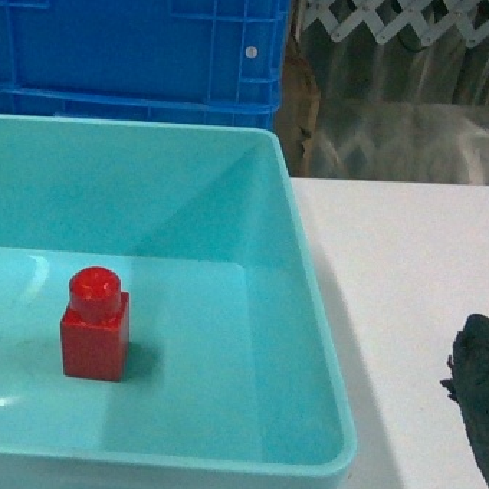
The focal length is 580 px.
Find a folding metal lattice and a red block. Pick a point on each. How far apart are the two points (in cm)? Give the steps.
Folding metal lattice: pixel (440, 7), depth ~ 125.7 cm
Red block: pixel (94, 327), depth ~ 28.7 cm
Offset across the image ~ 80.3 cm
Depth offset = 125.7 - 28.7 = 97.0 cm
Straight-line distance = sqrt(offset across the image**2 + depth offset**2) = sqrt(80.3**2 + 97.0**2) = 125.9 cm
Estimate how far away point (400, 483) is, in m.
0.260
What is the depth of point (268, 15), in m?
0.500
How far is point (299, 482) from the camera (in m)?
0.158
